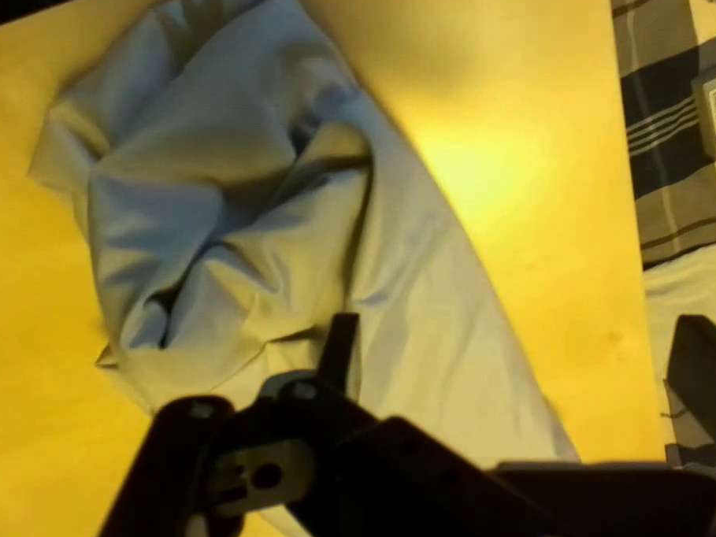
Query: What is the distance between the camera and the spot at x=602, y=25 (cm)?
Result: 25.6 cm
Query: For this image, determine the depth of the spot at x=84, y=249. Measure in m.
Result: 0.300 m
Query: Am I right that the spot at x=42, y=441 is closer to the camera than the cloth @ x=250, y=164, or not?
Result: nope
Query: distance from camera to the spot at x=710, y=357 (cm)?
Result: 13.3 cm
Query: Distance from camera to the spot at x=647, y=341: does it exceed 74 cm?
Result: nope
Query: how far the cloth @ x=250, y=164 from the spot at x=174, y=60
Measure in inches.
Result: 2.1 in
